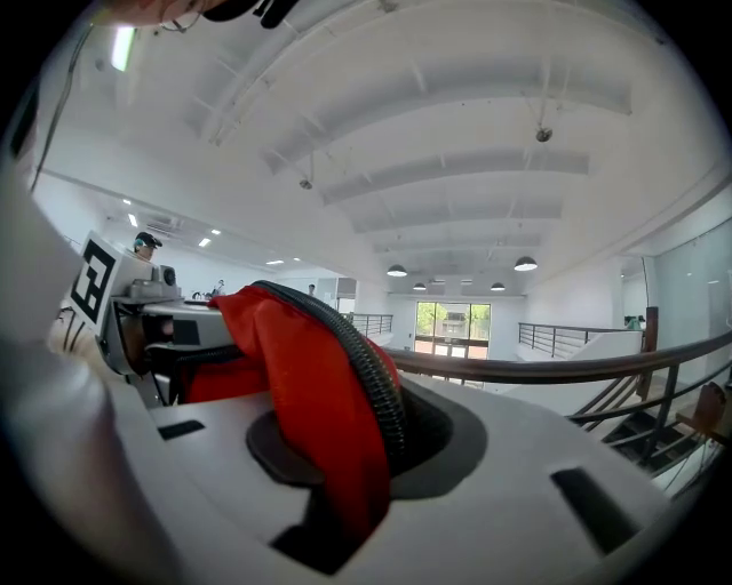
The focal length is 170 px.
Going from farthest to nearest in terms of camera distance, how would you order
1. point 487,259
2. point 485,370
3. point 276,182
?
point 487,259 > point 276,182 > point 485,370

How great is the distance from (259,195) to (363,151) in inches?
82.59

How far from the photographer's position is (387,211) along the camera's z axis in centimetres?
429.6

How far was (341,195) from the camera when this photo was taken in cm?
368.2

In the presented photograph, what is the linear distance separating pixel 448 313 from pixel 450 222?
14.089 feet

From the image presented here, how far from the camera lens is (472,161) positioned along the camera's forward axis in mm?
2346

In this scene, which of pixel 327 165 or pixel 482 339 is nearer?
pixel 327 165

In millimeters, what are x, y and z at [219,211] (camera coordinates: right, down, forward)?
(-2505, -1288, 2238)

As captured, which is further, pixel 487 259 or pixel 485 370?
pixel 487 259

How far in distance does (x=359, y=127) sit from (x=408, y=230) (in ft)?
10.909

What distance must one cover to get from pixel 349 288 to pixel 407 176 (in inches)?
166.64

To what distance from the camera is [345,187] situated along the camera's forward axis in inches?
139.74

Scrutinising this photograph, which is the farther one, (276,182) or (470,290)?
(470,290)

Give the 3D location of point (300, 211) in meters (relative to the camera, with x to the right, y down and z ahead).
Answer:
(-1.553, -1.756, 3.637)

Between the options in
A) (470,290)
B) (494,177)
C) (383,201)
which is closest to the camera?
(494,177)

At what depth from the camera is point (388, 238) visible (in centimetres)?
549.0

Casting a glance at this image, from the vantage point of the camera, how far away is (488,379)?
50.7 centimetres

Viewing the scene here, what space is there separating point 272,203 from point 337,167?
149.5cm

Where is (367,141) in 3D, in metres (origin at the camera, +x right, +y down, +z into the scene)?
(-0.003, -2.352, 2.269)

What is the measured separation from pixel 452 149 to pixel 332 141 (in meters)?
1.905

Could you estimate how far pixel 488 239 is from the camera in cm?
438.5

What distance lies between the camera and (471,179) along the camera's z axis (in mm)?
2723

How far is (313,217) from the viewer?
3.989 metres
